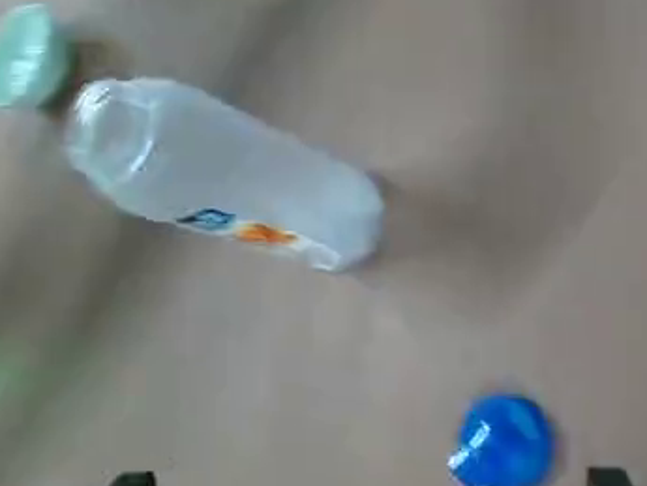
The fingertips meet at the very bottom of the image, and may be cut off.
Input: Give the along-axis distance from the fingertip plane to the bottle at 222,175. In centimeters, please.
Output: 30.2cm
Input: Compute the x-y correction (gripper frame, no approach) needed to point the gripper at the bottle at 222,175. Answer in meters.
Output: left: 0.115m and up: 0.047m
